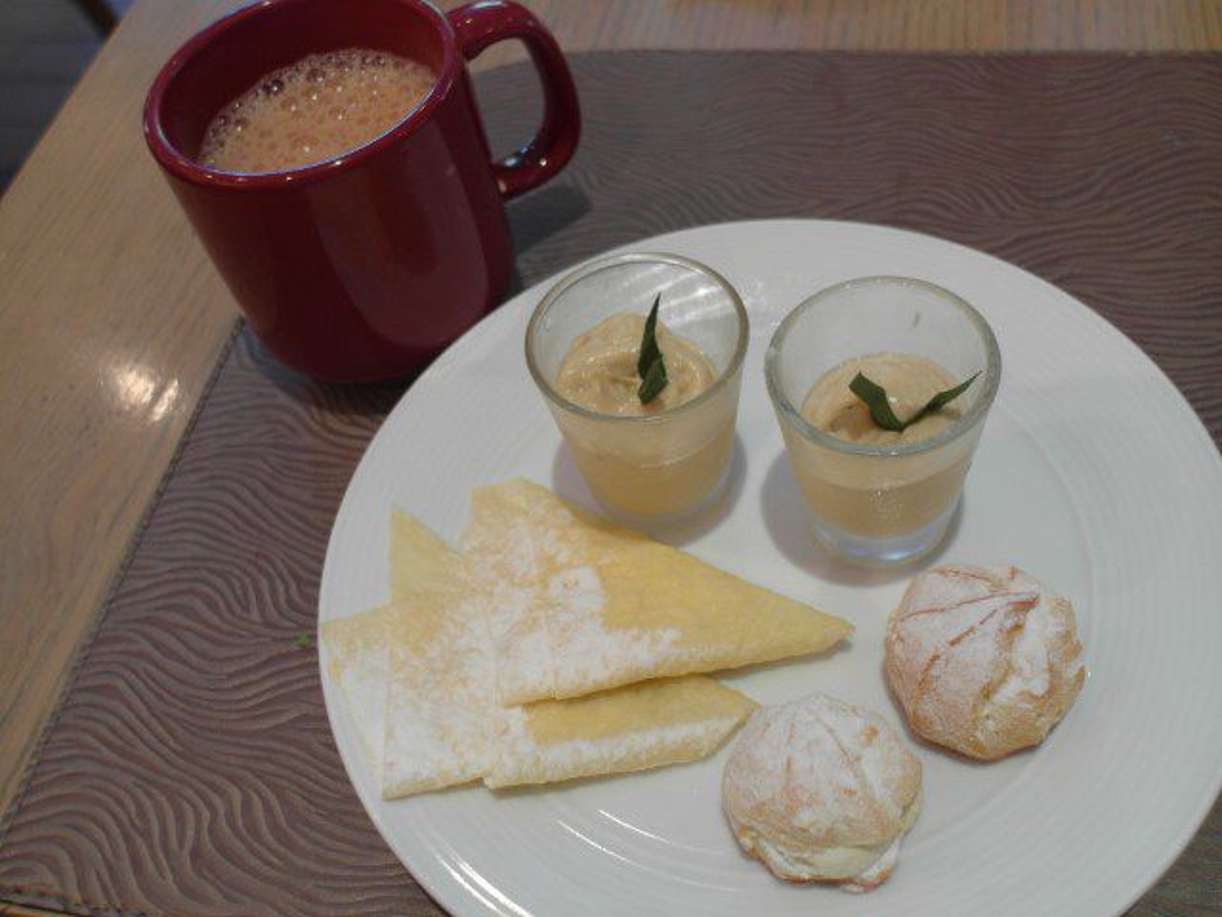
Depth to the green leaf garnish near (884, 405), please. I'd say 35.3 cm.
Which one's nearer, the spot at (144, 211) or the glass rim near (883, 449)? The glass rim near (883, 449) is closer to the camera.
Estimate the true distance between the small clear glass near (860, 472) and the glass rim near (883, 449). Straight line: 1.3 cm.
